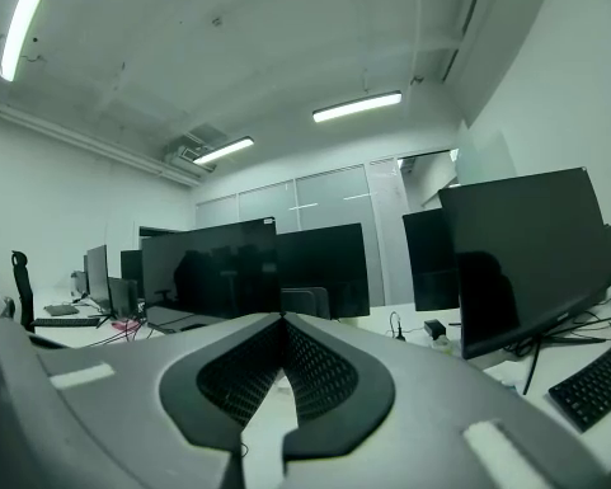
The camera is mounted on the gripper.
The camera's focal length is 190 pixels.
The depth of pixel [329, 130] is 280.8 cm.
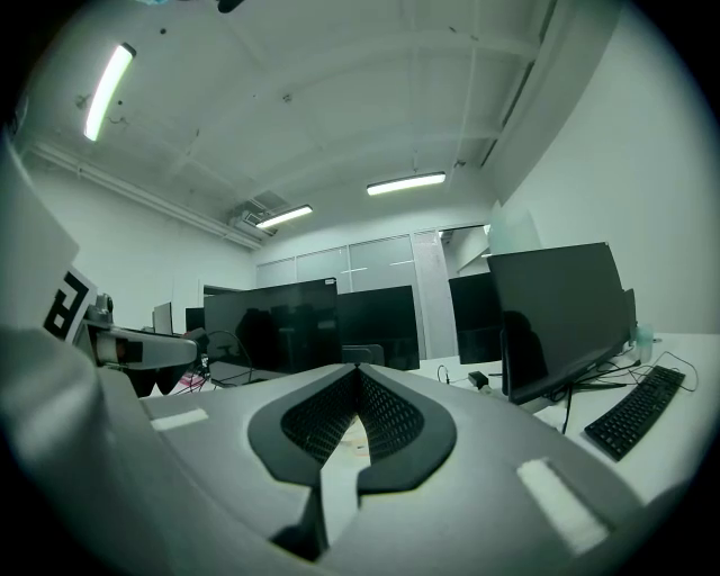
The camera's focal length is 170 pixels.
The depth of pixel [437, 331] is 248.3 cm.
